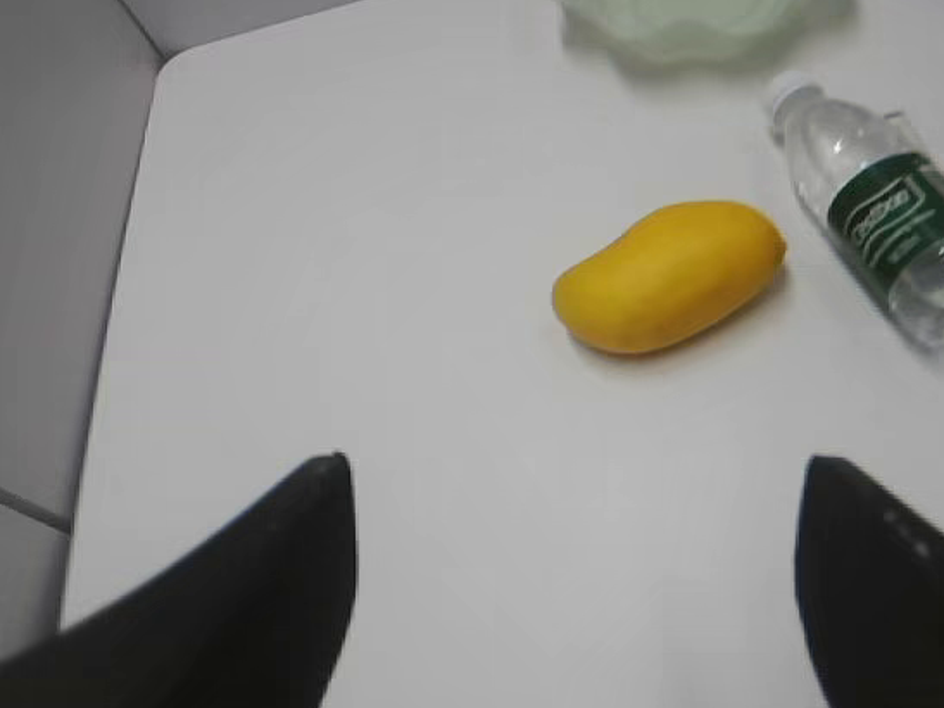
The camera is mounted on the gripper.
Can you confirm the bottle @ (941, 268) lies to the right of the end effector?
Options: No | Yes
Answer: Yes
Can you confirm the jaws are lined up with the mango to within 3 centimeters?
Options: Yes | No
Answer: No
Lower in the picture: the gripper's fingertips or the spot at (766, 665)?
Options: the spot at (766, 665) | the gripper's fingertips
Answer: the spot at (766, 665)
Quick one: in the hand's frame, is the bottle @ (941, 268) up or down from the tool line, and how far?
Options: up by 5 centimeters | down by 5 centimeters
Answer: down by 5 centimeters
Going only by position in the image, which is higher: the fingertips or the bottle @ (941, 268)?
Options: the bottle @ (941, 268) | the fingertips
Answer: the bottle @ (941, 268)
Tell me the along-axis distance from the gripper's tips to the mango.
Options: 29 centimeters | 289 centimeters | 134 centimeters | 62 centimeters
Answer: 29 centimeters
